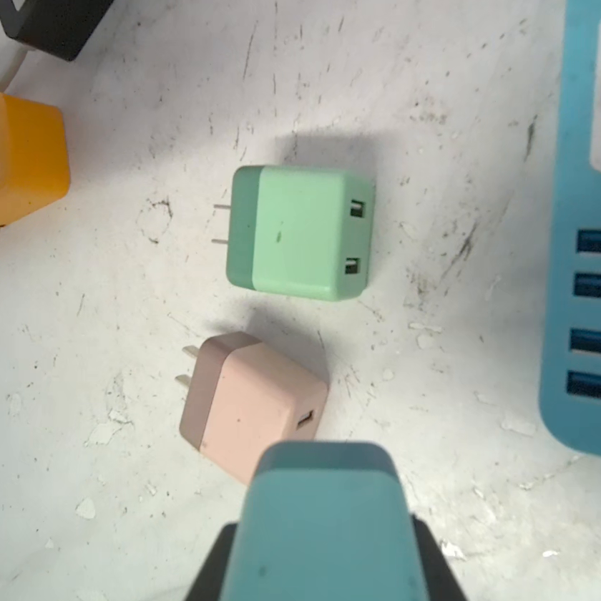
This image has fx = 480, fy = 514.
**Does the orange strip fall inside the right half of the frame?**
No.

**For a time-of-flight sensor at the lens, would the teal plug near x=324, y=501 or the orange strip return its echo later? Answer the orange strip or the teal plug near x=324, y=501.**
The orange strip.

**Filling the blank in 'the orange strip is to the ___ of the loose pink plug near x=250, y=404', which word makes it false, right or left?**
Right.

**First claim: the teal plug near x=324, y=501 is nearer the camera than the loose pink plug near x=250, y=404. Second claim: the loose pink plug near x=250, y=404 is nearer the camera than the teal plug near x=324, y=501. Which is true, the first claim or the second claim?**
The first claim.

